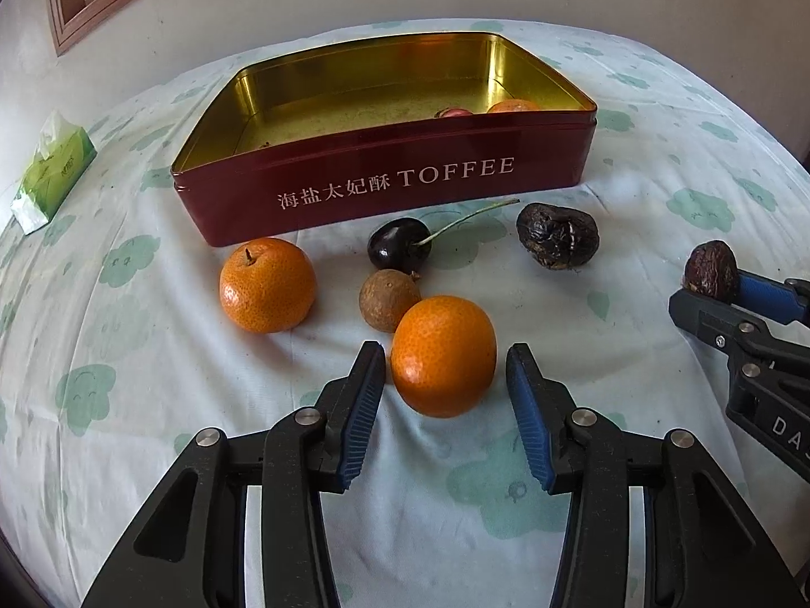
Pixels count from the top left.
If a cursor moved straight across the picture from right to left, would it pass the wrinkled passion fruit located at (561, 237) before the dark cherry located at (393, 247)?
yes
If a scanner read this picture from top to bottom, which of the orange located at (443, 356) or the wrinkled passion fruit located at (561, 237) would get scanned first?
the wrinkled passion fruit
In image pixel coordinates, with x growing rightward, does the wrinkled passion fruit located at (561, 237) have a smaller x value than the small brown fruit located at (390, 293)?
no
